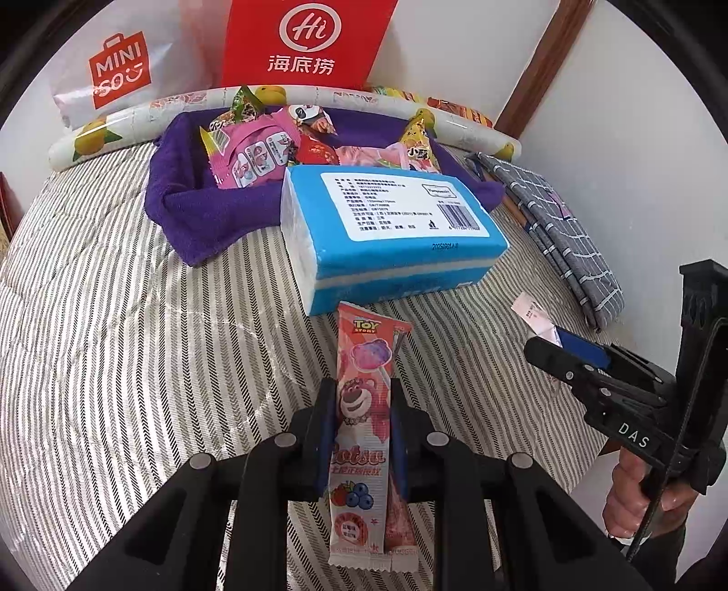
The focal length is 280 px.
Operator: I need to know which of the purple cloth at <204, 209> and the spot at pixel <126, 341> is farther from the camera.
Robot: The purple cloth at <204, 209>, it's more distant.
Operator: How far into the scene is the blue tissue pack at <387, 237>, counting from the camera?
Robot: Roughly 14.8 centimeters.
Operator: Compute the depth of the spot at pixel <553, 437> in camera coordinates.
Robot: About 18.0 centimeters from the camera.
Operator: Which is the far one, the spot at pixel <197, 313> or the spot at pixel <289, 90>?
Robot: The farther one is the spot at pixel <289, 90>.
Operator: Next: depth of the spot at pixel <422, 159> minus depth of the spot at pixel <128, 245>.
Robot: The spot at pixel <422, 159> is 13.7 centimeters farther back.
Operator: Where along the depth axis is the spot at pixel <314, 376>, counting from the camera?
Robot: Around 15.6 centimeters.
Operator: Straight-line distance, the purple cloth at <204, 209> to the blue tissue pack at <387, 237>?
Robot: 12.3 centimeters
